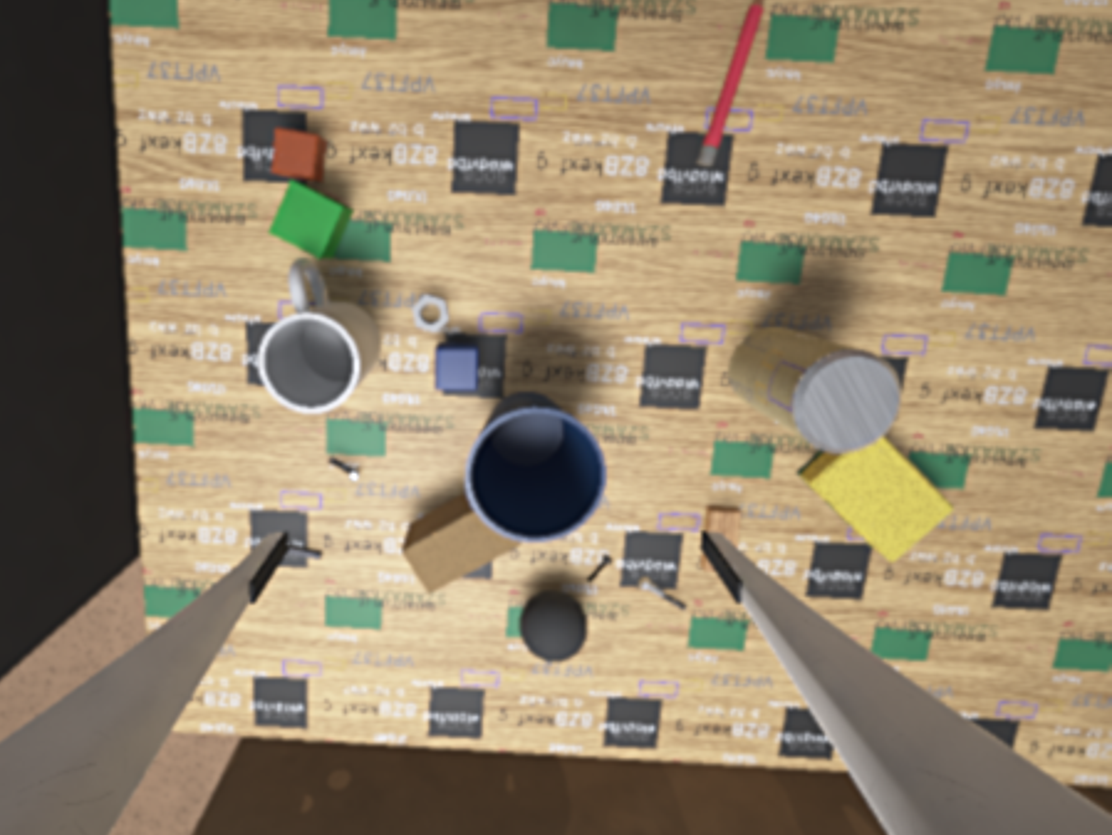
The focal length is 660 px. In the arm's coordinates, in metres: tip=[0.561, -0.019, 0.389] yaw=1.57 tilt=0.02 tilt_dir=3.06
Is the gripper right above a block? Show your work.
Block: at (456, 365)
Going straight down, the gripper lands at: (490, 341)
Gap right in the picture ≈ -0.026 m
Gap up in the picture ≈ -0.013 m
Picture right, in the arm's axes = (cos(yaw), sin(yaw)) = (cos(1.57), sin(1.57)) = (0.001, 1.000)
Picture up, in the arm's axes = (-sin(yaw), cos(yaw)) = (-1.000, 0.001)
Move = gap right · picture right + gap up · picture up = -0.026 · (0.001, 1.000) + (-0.013) · (-1.000, 0.001) = (0.013, -0.026) m
New position = tip + move = (0.561, -0.019) + (0.013, -0.026) = (0.574, -0.045) m
Length of the move = √(0.013² + (-0.026)²) = 0.029 m
Lined up (within 0.02 m)? 0.029 ≥ 0.02, so no
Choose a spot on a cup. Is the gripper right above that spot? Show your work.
Cup: at (536, 469)
Going straight down, the gripper lands at: (490, 341)
Gap right in the picture ≈ 0.035 m
Gap up in the picture ≈ -0.102 m
Picture right, in the arm's axes = (cos(yaw), sin(yaw)) = (cos(1.57), sin(1.57)) = (0.001, 1.000)
Picture up, in the arm's axes = (-sin(yaw), cos(yaw)) = (-1.000, 0.001)
Move = gap right · picture right + gap up · picture up = 0.035 · (0.001, 1.000) + (-0.102) · (-1.000, 0.001) = (0.102, 0.035) m
New position = tip + move = (0.561, -0.019) + (0.102, 0.035) = (0.663, 0.016) m
Length of the move = √(0.102² + 0.035²) = 0.108 m
Lined up (within 0.02 m)? 0.108 ≥ 0.02, so no
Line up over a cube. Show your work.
Cube: at (310, 221)
Going straight down, the gripper lands at: (490, 341)
Gap right in the picture ≈ -0.127 m
Gap up in the picture ≈ 0.092 m
Picture right, in the arm's axes = (cos(yaw), sin(yaw)) = (cos(1.57), sin(1.57)) = (0.001, 1.000)
Picture up, in the arm's axes = (-sin(yaw), cos(yaw)) = (-1.000, 0.001)
Move = gap right · picture right + gap up · picture up = -0.127 · (0.001, 1.000) + 0.092 · (-1.000, 0.001) = (-0.092, -0.127) m
New position = tip + move = (0.561, -0.019) + (-0.092, -0.127) = (0.469, -0.146) m
Length of the move = √((-0.092)² + (-0.127)²) = 0.157 m
Lined up to begin with (within 0.02 m)? 0.157 ≥ 0.02, so no
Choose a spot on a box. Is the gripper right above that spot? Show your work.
Box: at (451, 543)
Going straight down, the gripper lands at: (490, 341)
Gap right in the picture ≈ -0.031 m
Gap up in the picture ≈ -0.147 m
Picture right, in the arm's axes = (cos(yaw), sin(yaw)) = (cos(1.57), sin(1.57)) = (0.001, 1.000)
Picture up, in the arm's axes = (-sin(yaw), cos(yaw)) = (-1.000, 0.001)
Move = gap right · picture right + gap up · picture up = -0.031 · (0.001, 1.000) + (-0.147) · (-1.000, 0.001) = (0.147, -0.031) m
New position = tip + move = (0.561, -0.019) + (0.147, -0.031) = (0.708, -0.050) m
Length of the move = √(0.147² + (-0.031)²) = 0.150 m
Lined up (within 0.02 m)? 0.150 ≥ 0.02, so no
